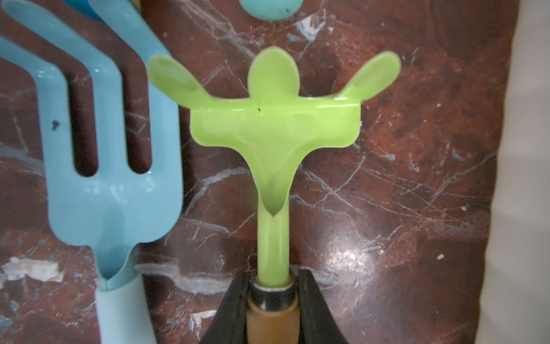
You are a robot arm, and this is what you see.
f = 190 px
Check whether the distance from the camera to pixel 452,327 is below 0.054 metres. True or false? False.
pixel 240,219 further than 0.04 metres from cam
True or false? True.
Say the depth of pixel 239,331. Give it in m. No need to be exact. 0.07 metres.
